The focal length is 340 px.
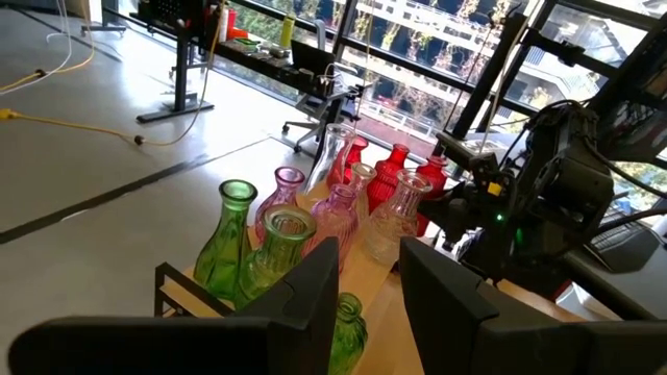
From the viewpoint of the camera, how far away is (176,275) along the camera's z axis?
34.0 centimetres

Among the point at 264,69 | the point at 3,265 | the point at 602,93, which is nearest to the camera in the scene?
the point at 602,93

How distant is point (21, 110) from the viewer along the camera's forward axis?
2.29 metres

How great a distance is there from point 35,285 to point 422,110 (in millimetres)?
3154

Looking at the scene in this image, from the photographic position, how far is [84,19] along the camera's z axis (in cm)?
411.6

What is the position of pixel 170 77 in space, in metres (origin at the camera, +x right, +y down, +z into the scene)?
(-1.734, -1.185, 3.495)

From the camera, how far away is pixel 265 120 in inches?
134.19

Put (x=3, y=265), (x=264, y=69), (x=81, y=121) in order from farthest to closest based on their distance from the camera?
(x=81, y=121) > (x=264, y=69) > (x=3, y=265)

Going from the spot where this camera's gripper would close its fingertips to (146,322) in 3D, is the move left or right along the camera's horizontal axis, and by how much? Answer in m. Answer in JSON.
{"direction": "left", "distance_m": 0.030}

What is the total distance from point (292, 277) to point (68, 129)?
2897 millimetres

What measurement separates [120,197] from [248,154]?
1.04 meters

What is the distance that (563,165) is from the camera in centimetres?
40.2

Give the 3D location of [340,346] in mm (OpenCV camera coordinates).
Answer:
(3, 139, 302)

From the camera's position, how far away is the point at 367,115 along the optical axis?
3.63m

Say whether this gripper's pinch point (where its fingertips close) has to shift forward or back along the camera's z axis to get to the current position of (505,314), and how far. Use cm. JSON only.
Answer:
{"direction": "back", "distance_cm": 5.0}

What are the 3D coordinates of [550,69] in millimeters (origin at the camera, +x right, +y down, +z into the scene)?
(1871, -1065, 2917)

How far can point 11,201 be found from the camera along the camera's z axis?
1.65 m

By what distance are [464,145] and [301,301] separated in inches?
44.62

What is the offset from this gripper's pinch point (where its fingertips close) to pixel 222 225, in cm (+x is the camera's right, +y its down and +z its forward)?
(-12.3, 1.5, 22.5)

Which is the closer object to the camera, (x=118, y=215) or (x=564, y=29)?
(x=118, y=215)

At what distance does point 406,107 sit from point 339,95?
148.8cm

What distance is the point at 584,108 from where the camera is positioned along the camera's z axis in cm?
51.2

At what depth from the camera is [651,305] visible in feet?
2.50

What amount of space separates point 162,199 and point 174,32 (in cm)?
105.1

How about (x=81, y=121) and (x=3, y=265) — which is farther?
(x=81, y=121)

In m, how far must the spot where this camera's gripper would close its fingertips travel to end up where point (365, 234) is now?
0.39

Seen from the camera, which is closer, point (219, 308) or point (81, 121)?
point (219, 308)
